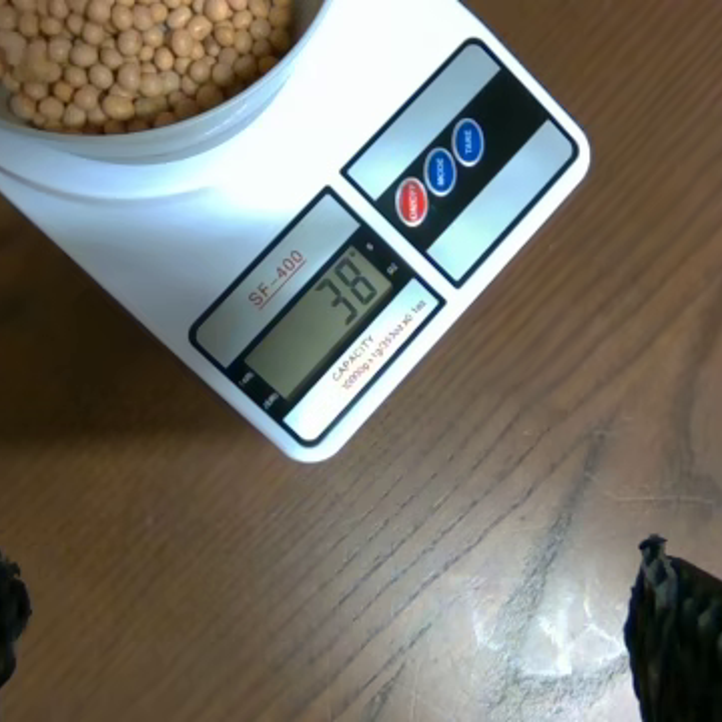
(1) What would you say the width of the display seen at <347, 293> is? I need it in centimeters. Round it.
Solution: 2 cm.
